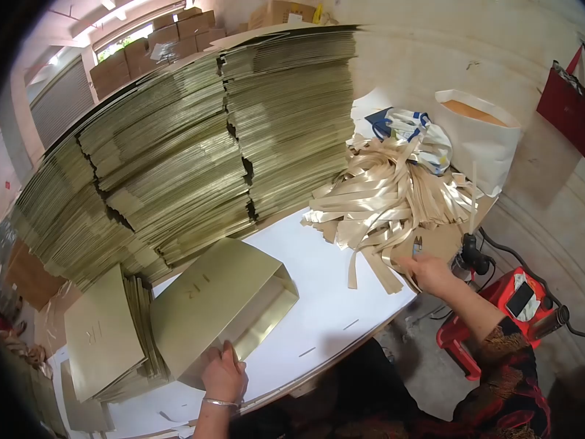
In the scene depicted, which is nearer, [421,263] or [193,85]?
[193,85]

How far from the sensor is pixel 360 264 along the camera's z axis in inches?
20.47

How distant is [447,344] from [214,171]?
4.077 ft

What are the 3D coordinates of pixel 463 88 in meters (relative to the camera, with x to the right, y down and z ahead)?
(0.665, -0.539, 0.587)

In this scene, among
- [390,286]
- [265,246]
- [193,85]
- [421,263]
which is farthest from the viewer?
[265,246]

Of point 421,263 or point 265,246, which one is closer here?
point 421,263

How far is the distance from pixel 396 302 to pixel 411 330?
74.6 cm

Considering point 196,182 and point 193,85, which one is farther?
point 196,182

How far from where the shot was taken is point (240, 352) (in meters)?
0.419

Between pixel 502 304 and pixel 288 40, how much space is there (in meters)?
1.029

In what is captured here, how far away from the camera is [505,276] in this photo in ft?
2.034

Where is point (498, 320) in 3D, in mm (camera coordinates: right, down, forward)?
(357, 181, 238)

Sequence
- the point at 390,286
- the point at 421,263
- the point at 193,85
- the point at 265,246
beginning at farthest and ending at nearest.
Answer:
1. the point at 265,246
2. the point at 390,286
3. the point at 421,263
4. the point at 193,85

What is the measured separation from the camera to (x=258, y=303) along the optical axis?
1.563 ft

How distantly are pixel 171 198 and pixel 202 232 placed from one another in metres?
0.178

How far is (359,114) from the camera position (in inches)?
42.96

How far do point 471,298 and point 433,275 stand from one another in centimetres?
9.6

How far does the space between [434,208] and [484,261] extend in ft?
0.820

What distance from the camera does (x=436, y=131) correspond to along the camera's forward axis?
0.612m

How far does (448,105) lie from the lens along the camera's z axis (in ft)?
2.102

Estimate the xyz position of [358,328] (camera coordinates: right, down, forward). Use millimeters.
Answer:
(133, 230, 418)

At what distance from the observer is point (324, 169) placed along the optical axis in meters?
0.651

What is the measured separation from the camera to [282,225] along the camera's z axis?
2.145ft
